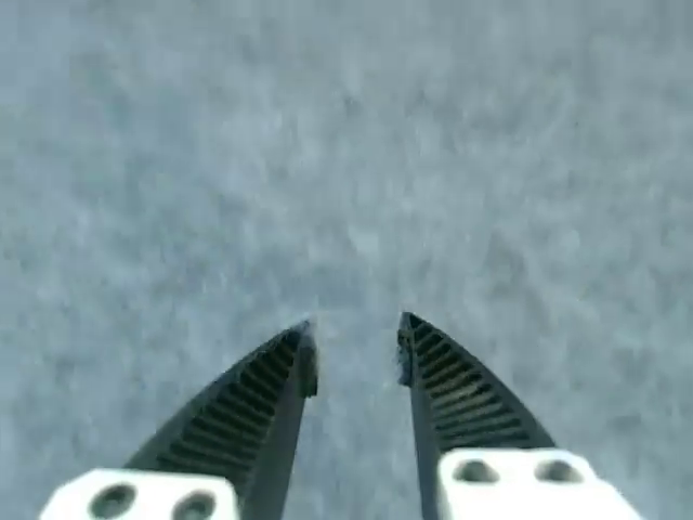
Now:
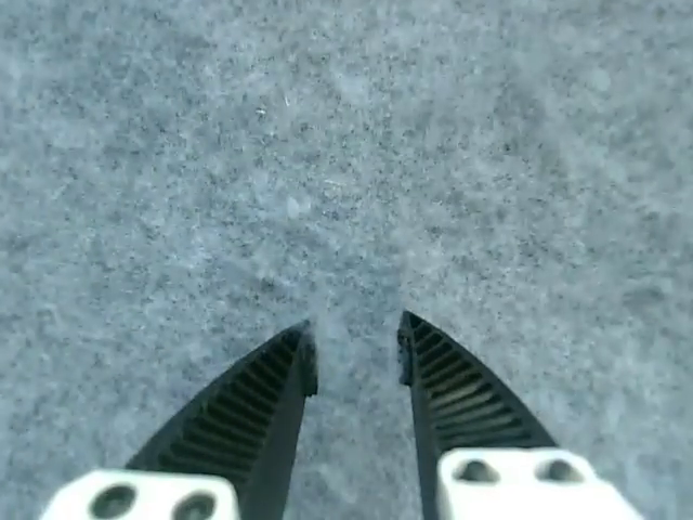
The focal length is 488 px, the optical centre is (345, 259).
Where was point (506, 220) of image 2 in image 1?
[498, 354]
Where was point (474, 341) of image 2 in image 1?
hidden
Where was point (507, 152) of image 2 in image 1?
[495, 295]
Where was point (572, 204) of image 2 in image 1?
[554, 341]
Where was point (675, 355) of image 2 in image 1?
[660, 484]
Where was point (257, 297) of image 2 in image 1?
hidden
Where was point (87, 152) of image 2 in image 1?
[141, 289]
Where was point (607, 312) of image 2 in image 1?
[595, 441]
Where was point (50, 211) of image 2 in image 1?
[103, 339]
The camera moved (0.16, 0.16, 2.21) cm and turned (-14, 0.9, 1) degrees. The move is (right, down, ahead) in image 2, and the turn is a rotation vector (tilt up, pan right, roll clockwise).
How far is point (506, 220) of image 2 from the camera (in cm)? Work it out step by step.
In image 1: (498, 354)
Lens distortion: small
With the camera's turn undone = (498, 354) rotated by (14, -0.9, -1) degrees = (488, 231)
Shift in x = 488 − 506 = -18 px
Pixels from centre = 488 − 345 = 143 px
Depth = (focal length × move right − pixels from centre × move ahead) / shift = (488 × 0.16 − 143 × 2.21) / (-18) = (78.08 − 316.03) / (-18) = -237.95 / (-18) = 13.2 cm
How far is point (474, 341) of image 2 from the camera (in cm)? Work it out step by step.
In image 1: hidden, so can't triangulate
Depth ≈ 12.9 cm
